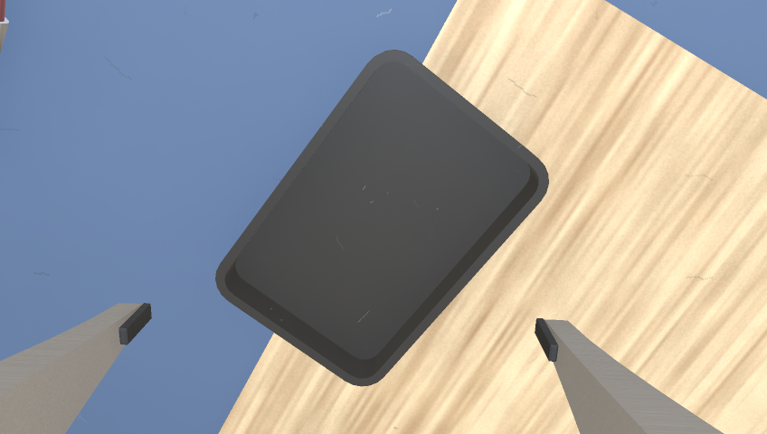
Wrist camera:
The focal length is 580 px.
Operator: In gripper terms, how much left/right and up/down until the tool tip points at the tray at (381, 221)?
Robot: 0.8 centimetres to the right, 0.4 centimetres up
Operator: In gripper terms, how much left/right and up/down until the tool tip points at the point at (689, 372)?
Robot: 13.1 centimetres to the right, 5.9 centimetres down
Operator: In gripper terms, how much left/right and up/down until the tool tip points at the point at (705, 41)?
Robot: 11.8 centimetres to the right, 6.8 centimetres up
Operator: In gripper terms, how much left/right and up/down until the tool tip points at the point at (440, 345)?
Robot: 3.2 centimetres to the right, 4.9 centimetres down
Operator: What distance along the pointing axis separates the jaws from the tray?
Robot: 7.3 centimetres
